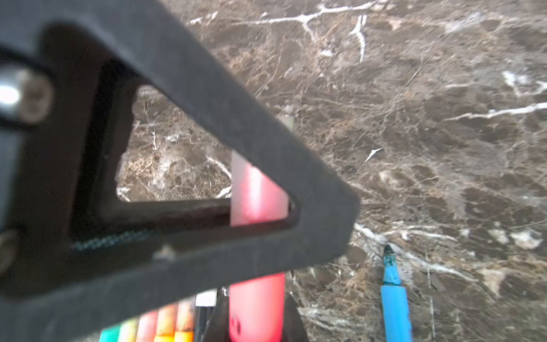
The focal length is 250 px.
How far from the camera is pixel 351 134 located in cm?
24.0

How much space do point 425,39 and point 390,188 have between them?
6.47 inches

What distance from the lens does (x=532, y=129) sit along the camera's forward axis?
0.707 feet

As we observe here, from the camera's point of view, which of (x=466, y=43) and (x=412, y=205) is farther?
(x=466, y=43)

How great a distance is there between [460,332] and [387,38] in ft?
0.836

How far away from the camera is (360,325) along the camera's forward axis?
6.93 inches

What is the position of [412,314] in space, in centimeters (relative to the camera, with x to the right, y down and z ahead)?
(9.1, 8.8, 17.5)

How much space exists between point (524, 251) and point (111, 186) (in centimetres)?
24.5

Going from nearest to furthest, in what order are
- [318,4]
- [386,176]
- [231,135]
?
1. [231,135]
2. [386,176]
3. [318,4]

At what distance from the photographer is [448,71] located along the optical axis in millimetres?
251

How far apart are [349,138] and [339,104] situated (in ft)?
0.127

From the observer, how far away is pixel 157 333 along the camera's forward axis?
0.182 metres

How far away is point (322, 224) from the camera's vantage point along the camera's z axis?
5.8 centimetres

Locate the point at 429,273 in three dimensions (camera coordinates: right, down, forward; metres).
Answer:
(0.107, 0.066, 0.184)

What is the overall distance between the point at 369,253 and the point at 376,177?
6.0 centimetres

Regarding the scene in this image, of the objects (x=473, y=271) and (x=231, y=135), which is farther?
(x=473, y=271)

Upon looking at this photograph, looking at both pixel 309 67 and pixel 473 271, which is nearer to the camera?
pixel 473 271

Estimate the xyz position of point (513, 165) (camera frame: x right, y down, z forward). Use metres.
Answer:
(0.181, -0.004, 0.207)

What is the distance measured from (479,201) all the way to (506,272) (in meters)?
0.046

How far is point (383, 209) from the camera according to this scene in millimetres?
207

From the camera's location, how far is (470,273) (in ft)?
0.594

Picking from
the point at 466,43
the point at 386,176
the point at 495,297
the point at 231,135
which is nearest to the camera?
the point at 231,135

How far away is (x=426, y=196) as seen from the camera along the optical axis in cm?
20.6
